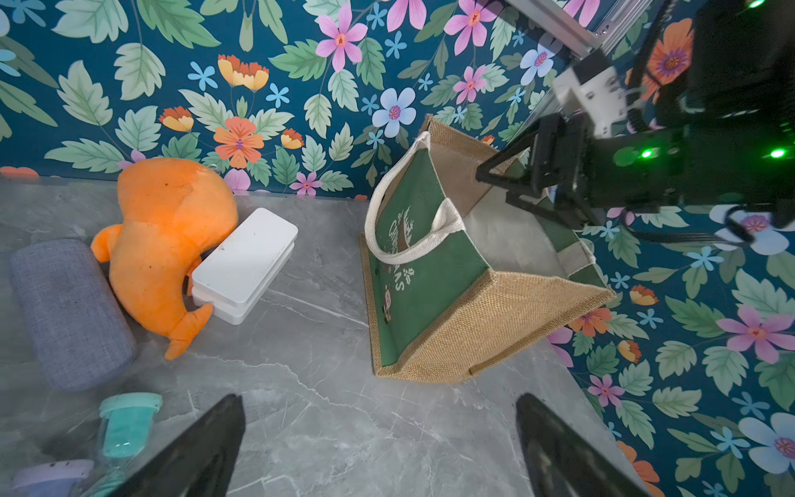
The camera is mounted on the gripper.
Q1. Which is the shorter reach from the fingertips, the white box at pixel (233, 276) or the orange plush toy at pixel (175, 197)?
Options: the orange plush toy | the white box
A1. the white box

Q2. tcp to the grey cushion at pixel (84, 342) along the approach axis, how far
Options: 3 centimeters | 6 centimeters | 1 centimeter | 12 centimeters
A2. 12 centimeters

Q3. Estimate the left/right move needed to align the gripper with the grey cushion at pixel (84, 342).
Options: 27 centimeters to the right | 27 centimeters to the left
A3. 27 centimeters to the left

Q4. How far are the tips of the gripper jaws from the bag at pixel (459, 307)?
Options: 18 centimeters | 9 centimeters
A4. 18 centimeters

